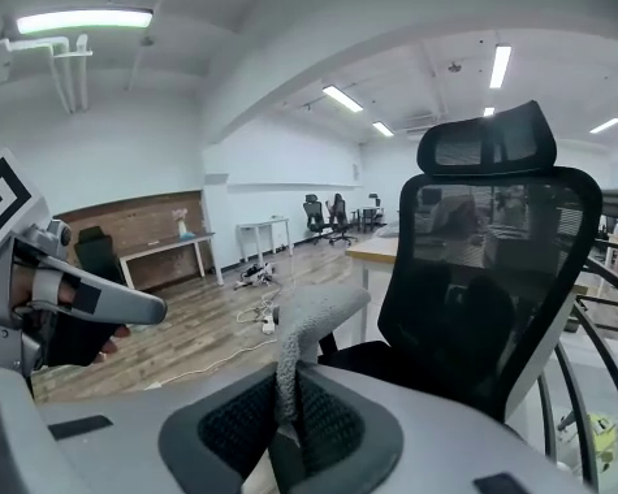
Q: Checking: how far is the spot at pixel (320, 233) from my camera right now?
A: 4.96m
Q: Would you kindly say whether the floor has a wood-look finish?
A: Yes, the floor has a wood-look finish.
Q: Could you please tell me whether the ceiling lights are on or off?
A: The ceiling lights are switched on.
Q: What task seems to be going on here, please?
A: The gripper seems to be holding or handling a soft, grey, textured item, though the exact task isn't clear.
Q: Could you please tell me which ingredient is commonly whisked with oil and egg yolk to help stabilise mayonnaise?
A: Mustard
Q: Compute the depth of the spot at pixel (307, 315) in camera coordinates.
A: 0.11m
